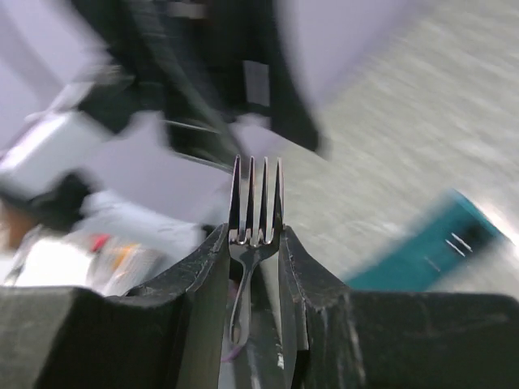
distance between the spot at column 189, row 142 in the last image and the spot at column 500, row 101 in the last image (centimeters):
49
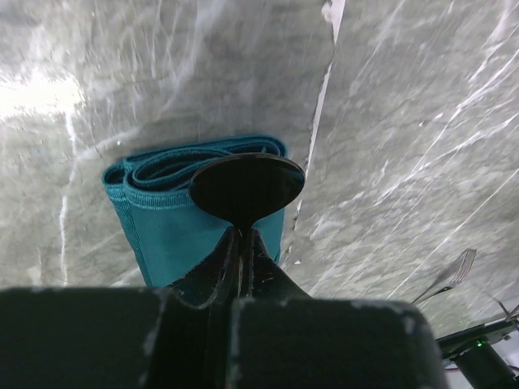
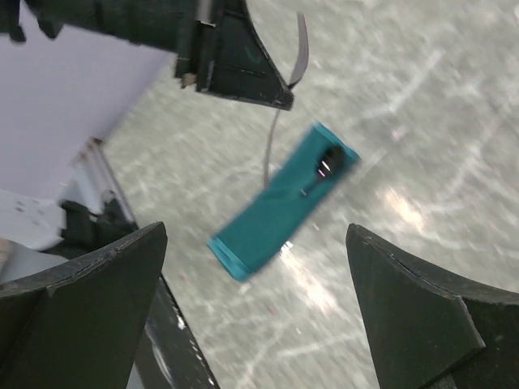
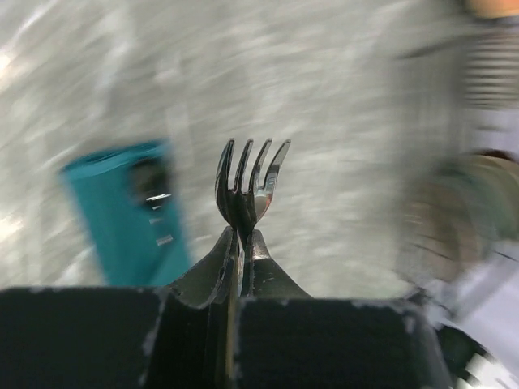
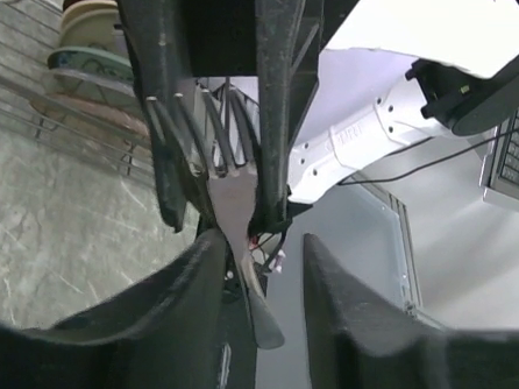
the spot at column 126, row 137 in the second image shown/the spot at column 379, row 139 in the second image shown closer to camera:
spot at column 126, row 137 in the second image shown
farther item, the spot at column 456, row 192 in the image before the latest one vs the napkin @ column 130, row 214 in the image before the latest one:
spot at column 456, row 192 in the image before the latest one
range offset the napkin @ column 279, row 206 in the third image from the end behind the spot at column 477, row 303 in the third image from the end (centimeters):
39
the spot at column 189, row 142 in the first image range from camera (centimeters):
23
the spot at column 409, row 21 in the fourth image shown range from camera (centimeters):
39
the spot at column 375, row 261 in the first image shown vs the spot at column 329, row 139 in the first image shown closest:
spot at column 375, row 261 in the first image shown
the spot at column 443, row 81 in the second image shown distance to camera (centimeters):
17
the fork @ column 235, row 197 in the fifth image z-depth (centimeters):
13
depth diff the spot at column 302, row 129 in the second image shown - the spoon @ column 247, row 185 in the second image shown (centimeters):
4
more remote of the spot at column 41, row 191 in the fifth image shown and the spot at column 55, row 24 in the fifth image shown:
spot at column 55, row 24 in the fifth image shown
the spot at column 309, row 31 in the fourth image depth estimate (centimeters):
32
